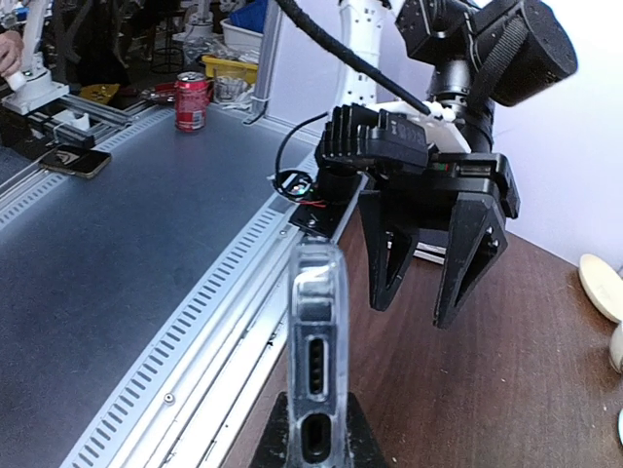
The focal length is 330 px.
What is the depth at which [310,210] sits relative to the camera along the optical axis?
0.520 m

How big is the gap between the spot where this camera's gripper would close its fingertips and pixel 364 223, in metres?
0.142

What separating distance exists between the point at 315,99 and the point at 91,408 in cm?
67.7

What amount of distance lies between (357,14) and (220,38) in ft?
2.313

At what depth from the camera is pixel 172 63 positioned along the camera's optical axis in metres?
2.958

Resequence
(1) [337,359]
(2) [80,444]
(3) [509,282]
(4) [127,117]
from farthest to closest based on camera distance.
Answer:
(4) [127,117] > (3) [509,282] > (2) [80,444] > (1) [337,359]

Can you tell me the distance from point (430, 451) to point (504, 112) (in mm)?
579

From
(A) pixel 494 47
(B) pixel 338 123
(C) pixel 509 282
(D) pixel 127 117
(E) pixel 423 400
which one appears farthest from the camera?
(D) pixel 127 117

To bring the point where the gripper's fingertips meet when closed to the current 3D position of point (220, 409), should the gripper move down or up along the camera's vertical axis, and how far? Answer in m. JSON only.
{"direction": "down", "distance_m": 0.119}

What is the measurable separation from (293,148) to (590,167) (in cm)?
64.3

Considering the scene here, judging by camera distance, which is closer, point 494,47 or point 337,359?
point 337,359

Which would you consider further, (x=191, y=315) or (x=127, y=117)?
(x=127, y=117)

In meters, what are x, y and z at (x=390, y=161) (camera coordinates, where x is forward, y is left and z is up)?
(0.147, -0.034, 0.032)

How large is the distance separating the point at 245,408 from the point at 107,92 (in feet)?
5.052

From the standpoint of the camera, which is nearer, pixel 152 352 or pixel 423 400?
pixel 152 352

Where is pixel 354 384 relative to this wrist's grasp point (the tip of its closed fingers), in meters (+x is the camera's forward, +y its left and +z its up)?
(0.241, -0.040, -0.112)

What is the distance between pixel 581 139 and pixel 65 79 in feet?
7.098

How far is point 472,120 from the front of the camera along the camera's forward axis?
0.199 meters

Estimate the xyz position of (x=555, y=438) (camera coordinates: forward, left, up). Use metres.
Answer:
(0.301, -0.322, -0.277)

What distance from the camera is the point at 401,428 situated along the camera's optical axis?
30.2cm

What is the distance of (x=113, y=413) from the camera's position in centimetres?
24.5

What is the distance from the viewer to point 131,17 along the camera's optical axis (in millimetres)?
2448

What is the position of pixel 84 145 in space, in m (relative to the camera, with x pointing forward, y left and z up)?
(0.507, 0.441, 0.163)

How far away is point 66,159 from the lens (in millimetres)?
477

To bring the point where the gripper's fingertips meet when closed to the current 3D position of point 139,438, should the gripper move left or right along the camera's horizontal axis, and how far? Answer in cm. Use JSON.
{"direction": "left", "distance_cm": 16.7}

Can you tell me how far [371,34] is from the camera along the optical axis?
40.3 centimetres

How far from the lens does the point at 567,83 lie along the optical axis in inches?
17.92
